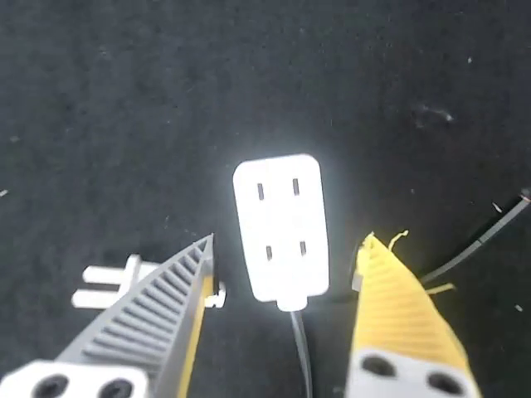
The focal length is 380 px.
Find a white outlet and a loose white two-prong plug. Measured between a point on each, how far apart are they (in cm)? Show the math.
White outlet: at (278, 228), depth ≈ 12.8 cm
Loose white two-prong plug: at (128, 277), depth ≈ 14.4 cm
Offset in the image plane ≈ 6.0 cm
Depth offset = 14.4 - 12.8 = 1.6 cm
Straight-line distance = √(offset in the image plane² + depth offset²) = √(6.0² + 1.6²) = 6.2 cm
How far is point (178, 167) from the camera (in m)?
0.144
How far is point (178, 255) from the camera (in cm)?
11.6
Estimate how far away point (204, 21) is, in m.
0.138
